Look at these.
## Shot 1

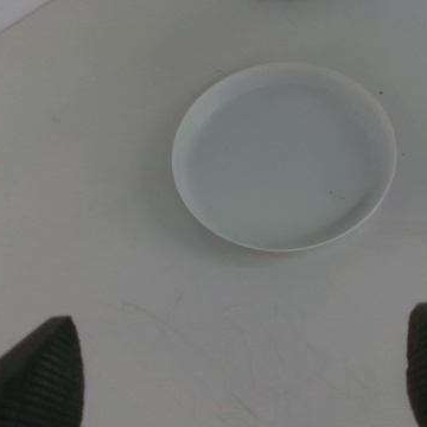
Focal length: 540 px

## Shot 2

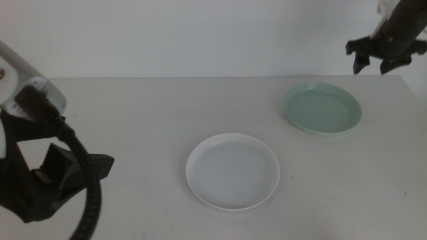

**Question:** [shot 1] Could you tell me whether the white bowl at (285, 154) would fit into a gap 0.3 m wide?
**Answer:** yes

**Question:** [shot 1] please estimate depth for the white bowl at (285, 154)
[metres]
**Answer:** Looks like 0.477 m.

